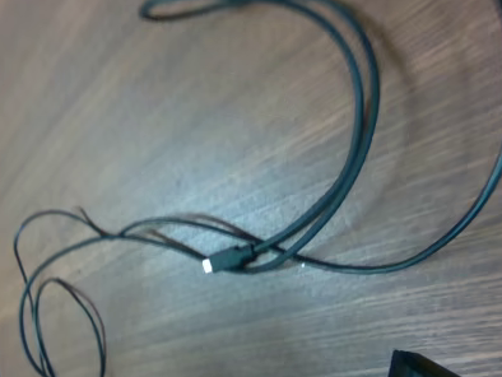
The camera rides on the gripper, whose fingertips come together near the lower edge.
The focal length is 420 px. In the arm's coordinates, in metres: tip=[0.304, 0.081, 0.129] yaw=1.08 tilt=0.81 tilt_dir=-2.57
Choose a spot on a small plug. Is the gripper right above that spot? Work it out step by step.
Small plug: pixel (235, 257)
Where the gripper would land: (397, 279)
Gap right in the picture: about -0.094 m
Gap up in the picture: about 0.000 m
Picture right, in the arm's axes = (cos(yaw), sin(yaw)) = (cos(1.08), sin(1.08)) = (0.471, 0.882)
Picture up, in the arm's axes = (-sin(yaw), cos(yaw)) = (-0.882, 0.471)
Move = gap right * picture right + gap up * picture up = -0.094 * (0.471, 0.882) + 0.000 * (-0.882, 0.471) = (-0.044, -0.083) m
Goal = tip + move = (0.304, 0.081) + (-0.044, -0.083) = (0.260, -0.002) m
Length of the move = sqrt((-0.044)^2 + (-0.083)^2) = 0.094 m
Lined up (within 0.02 m)? 0.094 >= 0.02, so no
